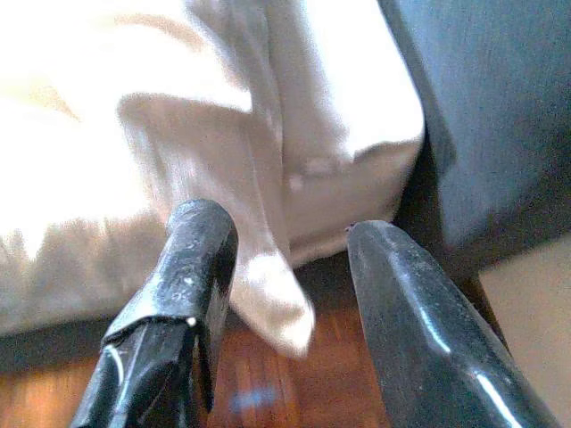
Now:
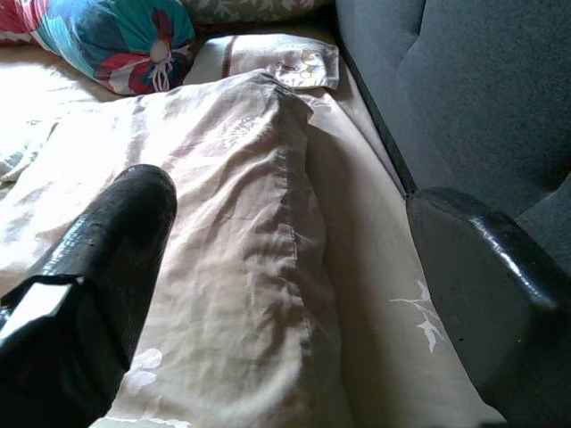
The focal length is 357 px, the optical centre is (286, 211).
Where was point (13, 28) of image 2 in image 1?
out of view
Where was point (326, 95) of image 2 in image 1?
out of view
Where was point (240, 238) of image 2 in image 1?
out of view
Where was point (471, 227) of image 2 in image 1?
on the gripper
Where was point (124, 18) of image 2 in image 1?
out of view
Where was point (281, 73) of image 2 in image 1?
out of view
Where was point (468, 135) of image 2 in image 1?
out of view
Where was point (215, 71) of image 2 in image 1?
out of view
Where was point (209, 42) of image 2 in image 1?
out of view
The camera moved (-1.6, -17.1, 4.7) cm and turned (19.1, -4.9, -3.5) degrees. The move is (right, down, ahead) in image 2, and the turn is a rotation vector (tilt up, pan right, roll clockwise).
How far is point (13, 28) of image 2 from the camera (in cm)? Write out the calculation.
In image 1: out of view, so can't triangulate
Depth ≈ 83.8 cm
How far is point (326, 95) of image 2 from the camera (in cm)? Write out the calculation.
In image 1: out of view, so can't triangulate
Depth ≈ 62.2 cm
